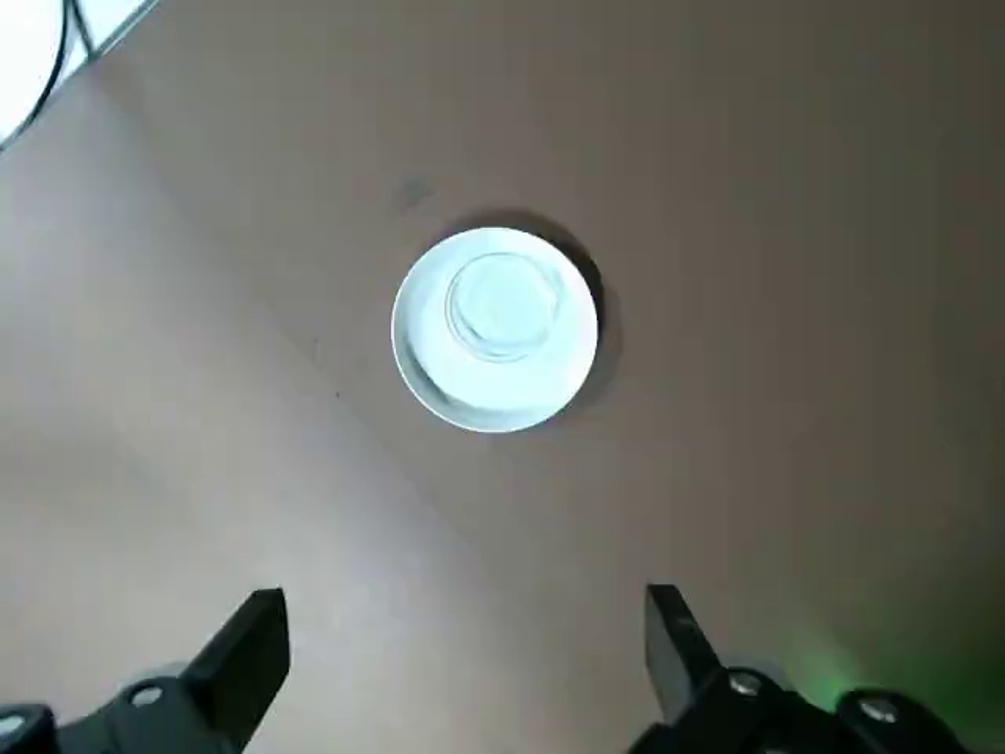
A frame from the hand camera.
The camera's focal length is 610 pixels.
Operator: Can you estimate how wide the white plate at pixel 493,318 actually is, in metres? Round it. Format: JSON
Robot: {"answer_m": 0.18}
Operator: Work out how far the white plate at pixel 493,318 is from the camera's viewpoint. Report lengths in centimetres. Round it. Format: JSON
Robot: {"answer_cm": 56}
